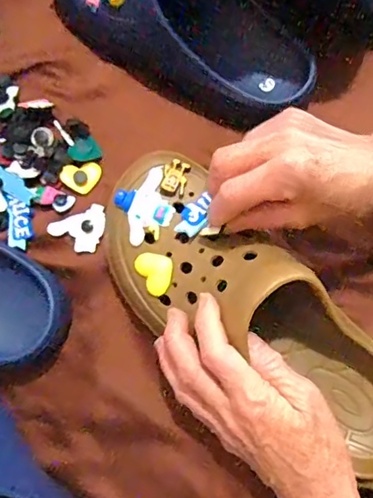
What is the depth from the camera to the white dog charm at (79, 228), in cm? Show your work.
Opposite edges: (46, 228), (104, 228)
True size parallel to the image plane ≈ 4.9 cm
Size in the image = 104 − 46 = 58 px
Focal length ≈ 480 px
Distance = focal length × true size ÷ size in the image = 480 × 4.9 ÷ 58 = 40.6 cm
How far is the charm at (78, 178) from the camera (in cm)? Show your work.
Opposite edges: (59, 176), (101, 176)
True size parallel to the image plane ≈ 3.7 cm
Size in the image = 101 − 59 = 42 px
Distance = focal length × true size ÷ size in the image = 480 × 3.7 ÷ 42 = 42.3 cm
